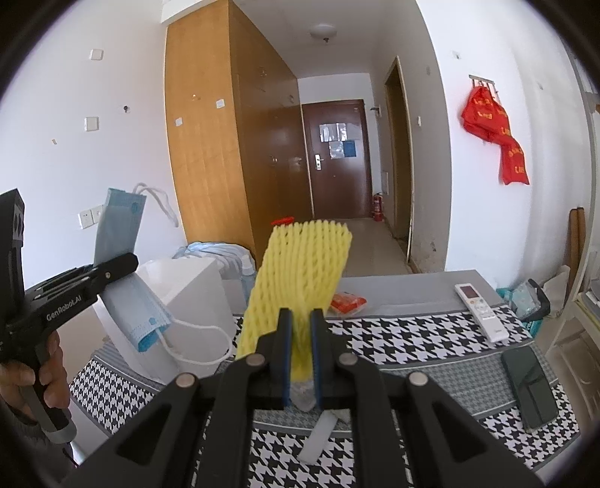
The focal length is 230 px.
The camera is separated from the spot at pixel <308, 94> by 3.14 m.
The Euclidean distance from the spot at pixel <340, 366> to the spot at pixel <321, 188> measures 3.89 m.
Relative to the camera, the spot at pixel <327, 86> sits at a depth of 3.03 m.
